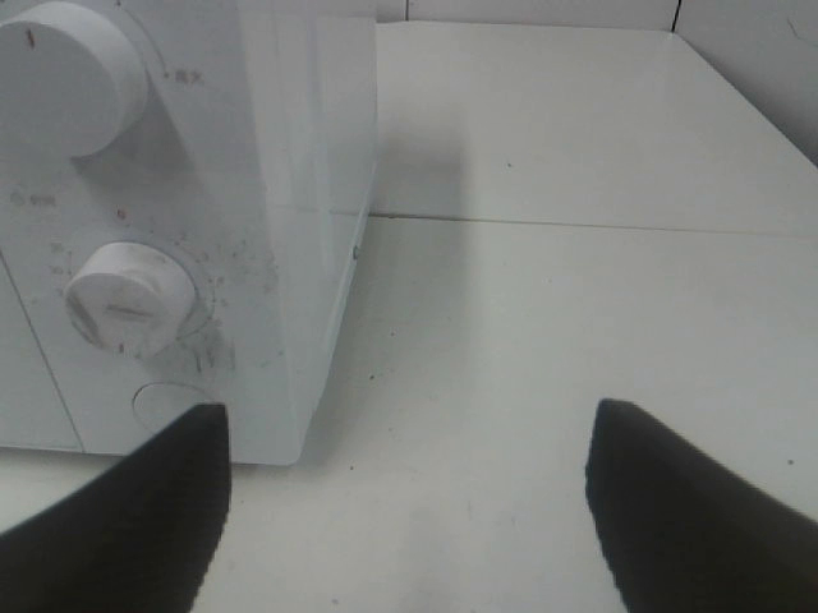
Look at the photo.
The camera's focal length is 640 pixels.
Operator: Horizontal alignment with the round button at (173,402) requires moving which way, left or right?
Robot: left
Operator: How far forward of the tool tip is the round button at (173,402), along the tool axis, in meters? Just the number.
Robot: 0.120
